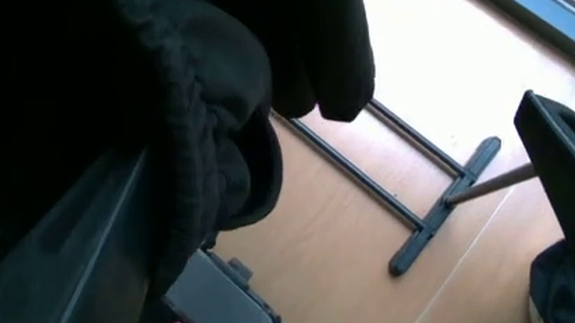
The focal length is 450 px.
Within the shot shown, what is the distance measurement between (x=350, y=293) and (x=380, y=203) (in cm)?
21.5

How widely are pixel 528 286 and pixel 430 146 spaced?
1.261 feet

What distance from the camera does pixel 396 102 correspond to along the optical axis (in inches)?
44.35

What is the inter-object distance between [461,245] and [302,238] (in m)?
0.370

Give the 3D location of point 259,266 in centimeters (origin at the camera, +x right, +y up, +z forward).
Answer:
(-6.1, -24.1, 106.7)

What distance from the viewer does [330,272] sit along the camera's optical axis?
41.34 inches

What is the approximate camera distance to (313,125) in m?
1.126

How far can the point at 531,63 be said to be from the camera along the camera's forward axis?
44.04 inches

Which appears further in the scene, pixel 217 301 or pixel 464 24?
pixel 464 24

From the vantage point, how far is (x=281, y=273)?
1.060 meters

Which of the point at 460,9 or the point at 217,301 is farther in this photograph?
the point at 460,9

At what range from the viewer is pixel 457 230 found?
1.042 meters

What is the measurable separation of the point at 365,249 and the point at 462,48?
0.584m

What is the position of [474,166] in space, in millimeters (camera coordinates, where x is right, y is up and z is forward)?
(446, -12, 1046)

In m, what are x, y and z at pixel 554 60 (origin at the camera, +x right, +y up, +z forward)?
(0.704, 0.265, 1.116)

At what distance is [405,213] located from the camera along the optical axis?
105.1cm

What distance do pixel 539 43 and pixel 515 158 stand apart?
326 mm

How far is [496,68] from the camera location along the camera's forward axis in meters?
1.122

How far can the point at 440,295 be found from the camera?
1.020 m

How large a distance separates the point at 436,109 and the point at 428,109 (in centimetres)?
2.1
